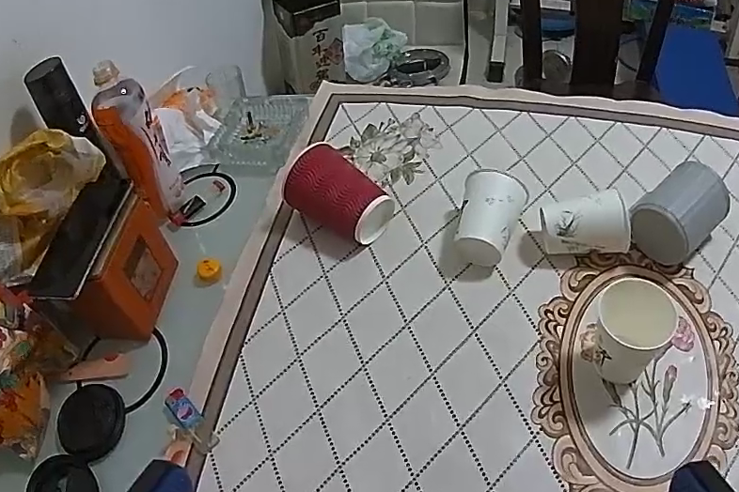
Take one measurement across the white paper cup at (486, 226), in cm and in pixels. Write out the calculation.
True span ≈ 10.7 cm
Edge pixels: (477, 264), (500, 172)
Span in the image = √((500 − 477)² + (264 − 172)²) = 95 px
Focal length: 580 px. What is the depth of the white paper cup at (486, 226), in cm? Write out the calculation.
Depth = focal length × true span / span in the image = 580 × 10.7 / 95 = 65.3 cm
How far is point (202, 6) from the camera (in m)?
0.916
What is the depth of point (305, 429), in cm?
54.4
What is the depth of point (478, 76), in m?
2.138
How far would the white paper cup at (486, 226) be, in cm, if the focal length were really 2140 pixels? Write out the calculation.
Depth = focal length × true span / span in the image = 2140 × 10.7 / 95 = 241.0 cm
